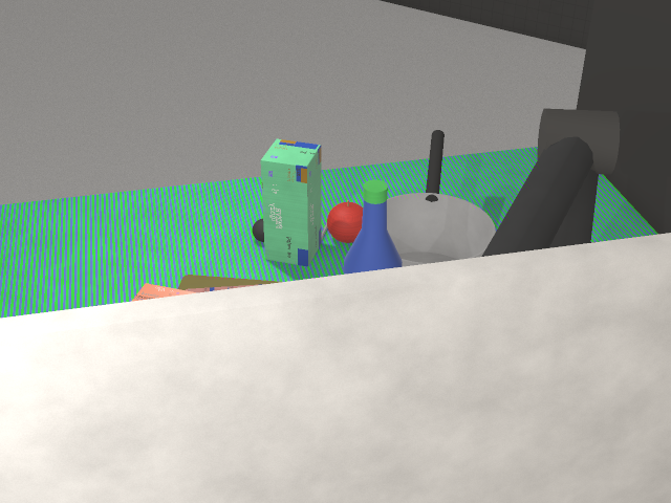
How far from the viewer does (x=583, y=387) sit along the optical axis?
0.655 meters

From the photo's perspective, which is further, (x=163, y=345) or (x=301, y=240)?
(x=301, y=240)

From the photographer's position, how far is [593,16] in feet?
5.699

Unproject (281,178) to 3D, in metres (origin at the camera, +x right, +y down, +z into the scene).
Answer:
(-0.084, -0.113, 1.440)

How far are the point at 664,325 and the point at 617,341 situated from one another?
3.4 cm

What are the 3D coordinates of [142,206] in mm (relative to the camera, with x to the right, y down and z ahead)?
(-350, -81, 1674)

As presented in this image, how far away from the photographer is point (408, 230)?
1526 millimetres

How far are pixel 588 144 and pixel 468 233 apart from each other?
0.311m

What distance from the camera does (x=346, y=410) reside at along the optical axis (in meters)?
0.617

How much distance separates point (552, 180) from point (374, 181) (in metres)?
0.226

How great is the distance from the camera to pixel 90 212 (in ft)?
5.442

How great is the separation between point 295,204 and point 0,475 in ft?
3.007

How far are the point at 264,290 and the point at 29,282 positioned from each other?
102.3 cm

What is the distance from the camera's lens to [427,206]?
1504 mm

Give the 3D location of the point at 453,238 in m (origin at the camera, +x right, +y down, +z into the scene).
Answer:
(0.192, -0.021, 1.519)

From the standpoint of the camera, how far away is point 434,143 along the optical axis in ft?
5.201

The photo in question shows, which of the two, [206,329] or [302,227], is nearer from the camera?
[206,329]

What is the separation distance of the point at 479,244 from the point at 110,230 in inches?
24.99

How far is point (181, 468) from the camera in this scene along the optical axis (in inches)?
24.16

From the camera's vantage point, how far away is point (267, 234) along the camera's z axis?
150.8cm

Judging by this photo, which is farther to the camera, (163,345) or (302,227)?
(302,227)
